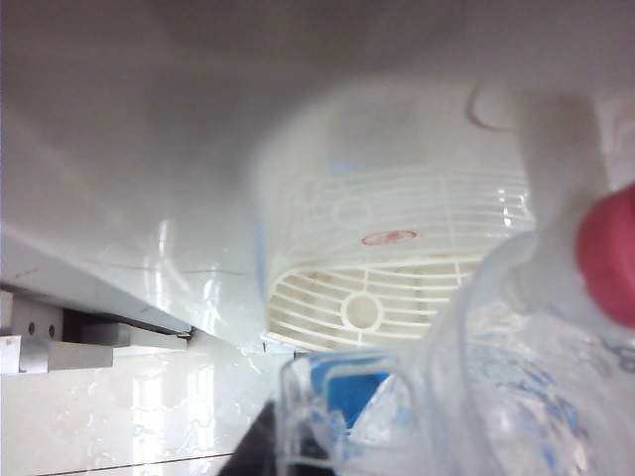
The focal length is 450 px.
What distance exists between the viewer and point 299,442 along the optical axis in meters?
0.08

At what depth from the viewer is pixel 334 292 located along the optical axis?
16.9cm

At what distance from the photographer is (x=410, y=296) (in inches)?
6.60

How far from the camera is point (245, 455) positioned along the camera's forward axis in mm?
80

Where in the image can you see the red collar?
(610,260)

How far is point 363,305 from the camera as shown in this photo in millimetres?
166

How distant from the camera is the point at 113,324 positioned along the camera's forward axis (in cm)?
45.5

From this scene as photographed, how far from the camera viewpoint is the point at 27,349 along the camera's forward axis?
27.8cm

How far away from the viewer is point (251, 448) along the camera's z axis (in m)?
0.08
